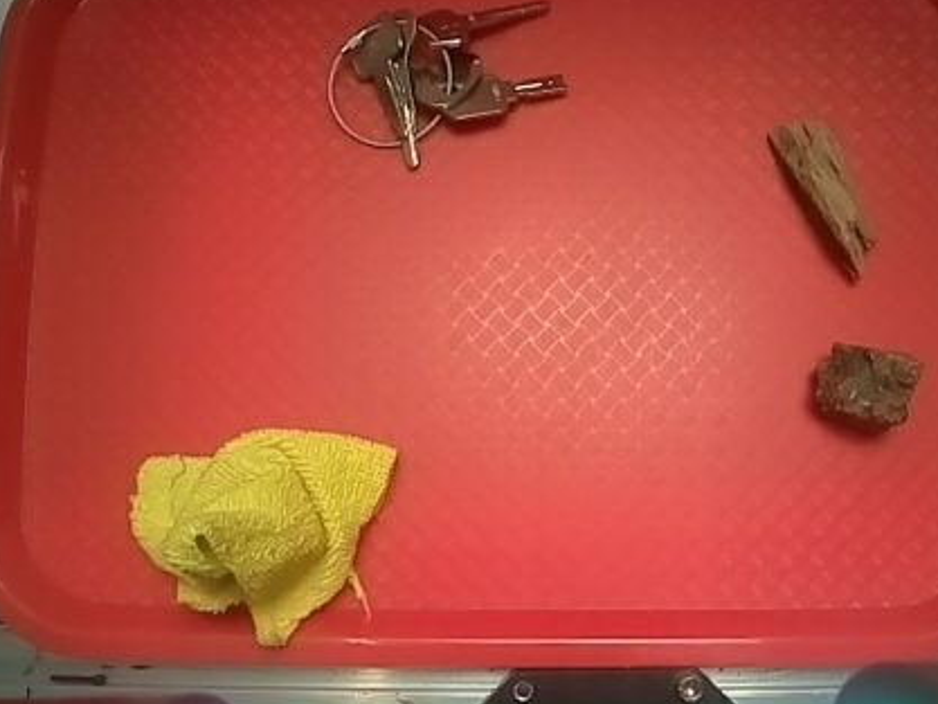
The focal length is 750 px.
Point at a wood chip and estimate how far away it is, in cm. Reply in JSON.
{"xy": [826, 192], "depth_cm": 28.5}
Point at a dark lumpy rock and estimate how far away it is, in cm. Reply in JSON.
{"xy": [867, 385], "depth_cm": 27.9}
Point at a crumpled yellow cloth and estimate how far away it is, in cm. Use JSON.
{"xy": [262, 522], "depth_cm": 24.9}
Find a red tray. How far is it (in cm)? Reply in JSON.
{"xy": [581, 565], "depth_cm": 28.6}
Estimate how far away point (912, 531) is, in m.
0.28
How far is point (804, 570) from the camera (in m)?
0.28
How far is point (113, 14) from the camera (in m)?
0.31
